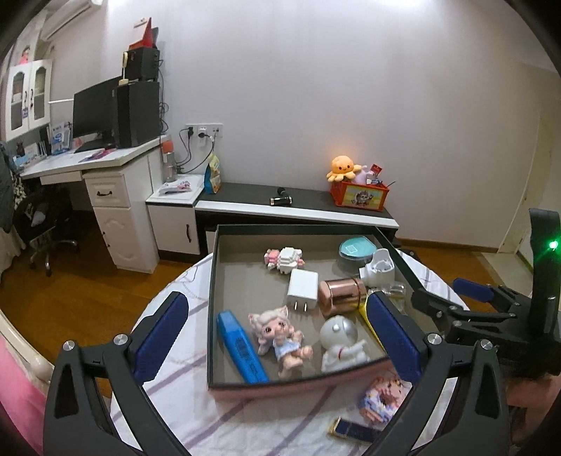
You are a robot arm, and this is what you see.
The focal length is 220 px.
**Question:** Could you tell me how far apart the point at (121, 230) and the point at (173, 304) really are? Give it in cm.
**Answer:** About 118.0 cm.

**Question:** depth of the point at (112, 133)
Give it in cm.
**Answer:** About 101.9 cm.

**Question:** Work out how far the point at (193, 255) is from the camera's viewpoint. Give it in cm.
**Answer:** About 125.6 cm.

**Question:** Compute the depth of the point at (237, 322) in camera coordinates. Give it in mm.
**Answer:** About 227 mm.

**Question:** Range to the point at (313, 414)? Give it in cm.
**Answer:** About 15.7 cm.

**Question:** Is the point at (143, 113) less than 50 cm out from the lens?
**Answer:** No.

